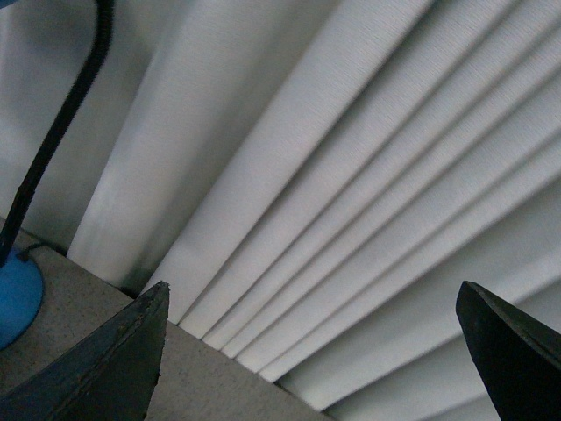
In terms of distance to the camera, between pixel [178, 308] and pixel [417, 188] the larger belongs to pixel [178, 308].
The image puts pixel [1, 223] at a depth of 401 mm.
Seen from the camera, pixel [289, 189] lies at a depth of 299 mm.
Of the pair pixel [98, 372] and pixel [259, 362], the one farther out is pixel [259, 362].
